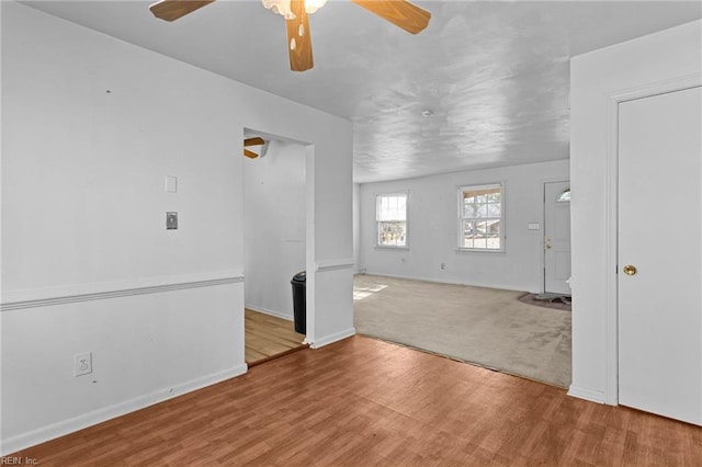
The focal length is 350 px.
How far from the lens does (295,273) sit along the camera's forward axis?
461 centimetres

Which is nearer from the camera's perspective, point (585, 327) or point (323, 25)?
point (323, 25)

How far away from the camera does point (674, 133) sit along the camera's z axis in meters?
2.28

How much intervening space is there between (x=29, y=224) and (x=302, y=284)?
8.13 feet

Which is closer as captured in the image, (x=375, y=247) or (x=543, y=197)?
(x=543, y=197)

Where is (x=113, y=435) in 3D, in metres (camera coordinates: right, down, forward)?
(-1.43, 1.22, 2.12)

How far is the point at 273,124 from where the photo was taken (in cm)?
329

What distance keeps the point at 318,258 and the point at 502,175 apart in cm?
479

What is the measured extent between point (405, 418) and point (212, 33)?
2793 mm

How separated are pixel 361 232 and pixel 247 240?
454 centimetres

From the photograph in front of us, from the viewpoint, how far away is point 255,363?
322 centimetres

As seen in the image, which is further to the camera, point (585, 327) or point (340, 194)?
point (340, 194)

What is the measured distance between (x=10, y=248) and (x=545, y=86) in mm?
3990

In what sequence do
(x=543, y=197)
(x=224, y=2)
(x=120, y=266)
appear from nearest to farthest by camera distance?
(x=224, y=2) → (x=120, y=266) → (x=543, y=197)

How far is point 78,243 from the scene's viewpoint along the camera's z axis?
2201mm

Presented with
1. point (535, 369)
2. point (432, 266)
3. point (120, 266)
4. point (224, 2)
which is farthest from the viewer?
point (432, 266)

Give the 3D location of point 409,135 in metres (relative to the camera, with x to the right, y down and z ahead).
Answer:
(0.77, -1.29, 4.63)

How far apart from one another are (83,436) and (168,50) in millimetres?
2561

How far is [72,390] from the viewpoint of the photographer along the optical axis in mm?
2166

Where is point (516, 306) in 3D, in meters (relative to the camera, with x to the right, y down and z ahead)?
(2.55, 1.13, 5.45)

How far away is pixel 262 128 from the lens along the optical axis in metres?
3.20

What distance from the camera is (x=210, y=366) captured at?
2836 mm

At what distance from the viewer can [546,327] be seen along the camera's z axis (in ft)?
14.2
